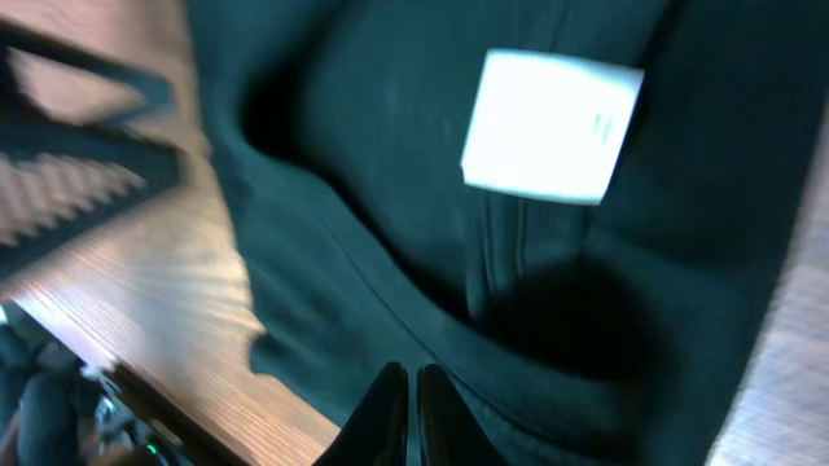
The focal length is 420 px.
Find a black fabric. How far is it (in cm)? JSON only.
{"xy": [583, 310], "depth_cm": 14.7}
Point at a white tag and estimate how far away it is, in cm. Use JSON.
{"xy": [557, 99], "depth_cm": 13.0}
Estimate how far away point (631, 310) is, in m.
0.138
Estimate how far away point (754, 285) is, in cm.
11.9
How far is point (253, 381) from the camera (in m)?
0.304
